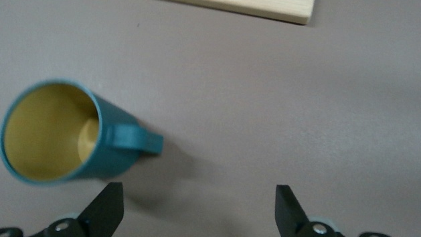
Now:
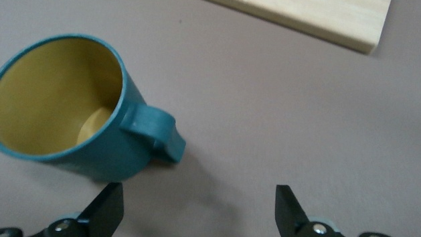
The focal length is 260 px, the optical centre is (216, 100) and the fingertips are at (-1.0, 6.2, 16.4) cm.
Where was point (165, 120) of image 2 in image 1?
[139, 132]
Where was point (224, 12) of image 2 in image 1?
[175, 8]
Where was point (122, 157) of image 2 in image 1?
[115, 161]
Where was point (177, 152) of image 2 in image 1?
[157, 148]
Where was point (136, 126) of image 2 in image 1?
[117, 143]
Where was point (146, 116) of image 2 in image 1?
[123, 133]
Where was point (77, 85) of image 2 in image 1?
[64, 111]
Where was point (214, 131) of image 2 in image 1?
[185, 120]
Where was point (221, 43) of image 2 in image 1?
[177, 39]
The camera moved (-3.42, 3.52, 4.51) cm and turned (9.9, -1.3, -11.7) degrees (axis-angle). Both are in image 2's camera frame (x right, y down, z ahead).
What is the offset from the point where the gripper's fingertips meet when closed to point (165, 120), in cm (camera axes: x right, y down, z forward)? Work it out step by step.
Same point in image 1: (139, 132)
Lens distortion: small
With the camera's turn undone = (139, 132) rotated by (-9.9, 1.3, 11.7) degrees = (133, 162)
Disparity in y = 162 - 120 = 42 px
Pixels from centre = 162 - 100 = 62 px
Depth = (focal length · move down - pixels from centre · move ahead) / disparity = (260 · 3.52 - 62 · 4.51) / 42 = (915.2 - 279.62) / 42 = 635.58 / 42 = 15.1 cm
Right of the camera = (x - centre x) · depth / focal length = (165 - 216) · 15.1 / 260 = -3.0 cm
Down from the camera = (y - centre y) · depth / focal length = (120 - 100) · 15.1 / 260 = 1.2 cm
From the fingertips = (right, down, depth) - fingertips = (-3.0, 1.2, 15.1) - (-1.0, 6.2, 16.4) = (-2.0, -5.0, -1.3) cm
Would the fingertips close on that exact spot? no
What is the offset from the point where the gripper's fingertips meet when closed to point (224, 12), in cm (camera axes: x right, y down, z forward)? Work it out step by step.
Same point in image 1: (175, 8)
Lens distortion: small
With the camera's turn undone = (175, 8) rotated by (-9.9, 1.3, 11.7) degrees = (197, 51)
Disparity in y = 51 - 12 = 39 px
Pixels from centre = 51 - 100 = -49 px
Depth = (focal length · move down - pixels from centre · move ahead) / disparity = (260 · 3.52 - (-49) · 4.51) / 39 = (915.2 - (-220.99)) / 39 = 1136.19 / 39 = 29.1 cm
Right of the camera = (x - centre x) · depth / focal length = (224 - 216) · 29.1 / 260 = 0.9 cm
Down from the camera = (y - centre y) · depth / focal length = (12 - 100) · 29.1 / 260 = -9.8 cm
From the fingertips = (right, down, depth) - fingertips = (0.9, -9.8, 29.1) - (-1.0, 6.2, 16.4) = (1.9, -16.0, 12.7) cm
Would the fingertips close on that exact spot? no
